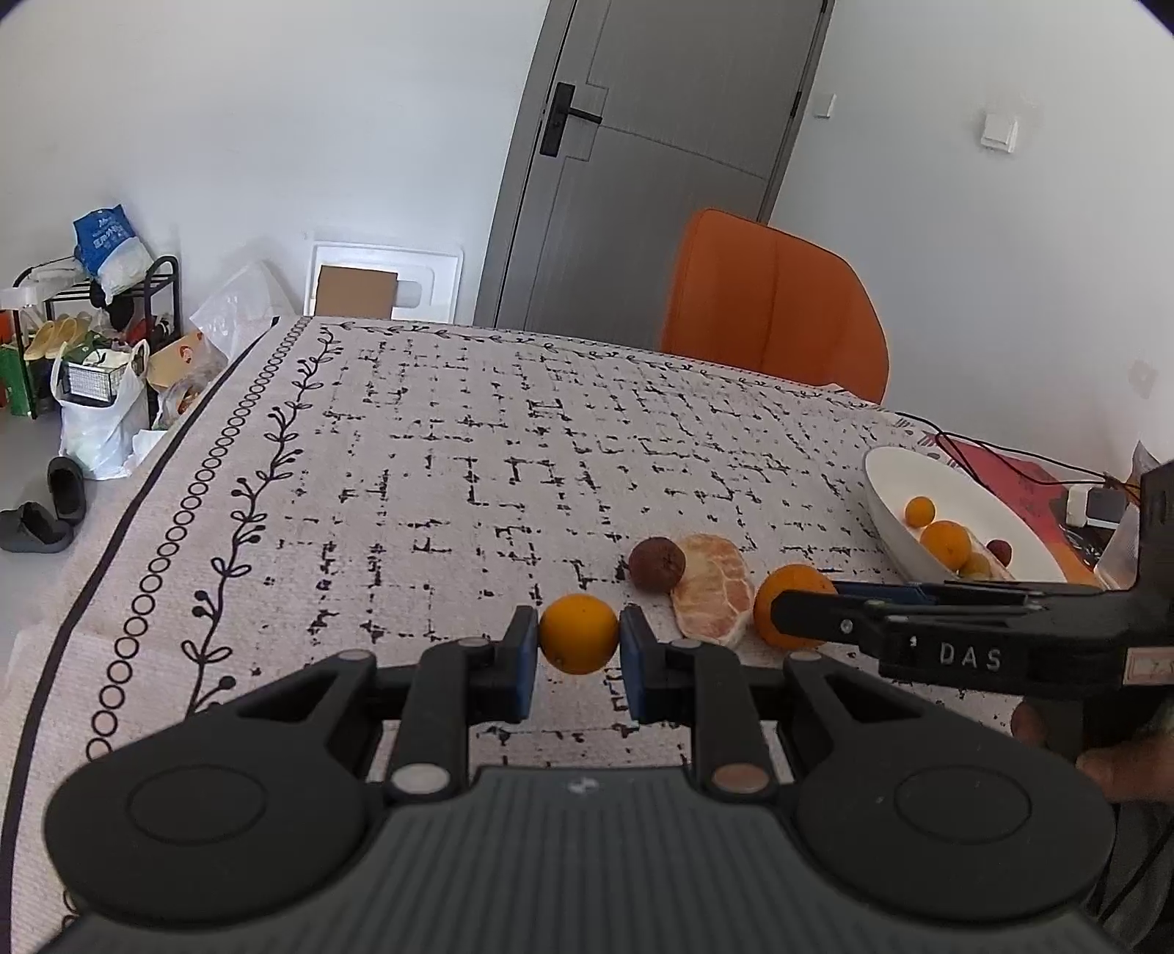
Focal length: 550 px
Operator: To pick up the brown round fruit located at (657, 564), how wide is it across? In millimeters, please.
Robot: I'd put it at 26 mm.
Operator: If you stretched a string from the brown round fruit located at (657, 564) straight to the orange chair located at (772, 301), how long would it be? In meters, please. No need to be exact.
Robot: That's roughly 0.75 m.
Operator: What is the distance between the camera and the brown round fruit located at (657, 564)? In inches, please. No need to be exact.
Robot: Around 9 in.
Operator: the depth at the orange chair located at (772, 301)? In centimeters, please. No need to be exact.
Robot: Estimated at 84 cm.
